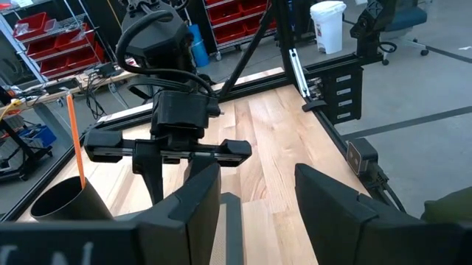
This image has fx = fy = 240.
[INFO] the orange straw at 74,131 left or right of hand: left
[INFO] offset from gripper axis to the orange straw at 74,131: left by 229 millimeters, down by 48 millimeters
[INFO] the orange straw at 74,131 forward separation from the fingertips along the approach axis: 202 millimeters
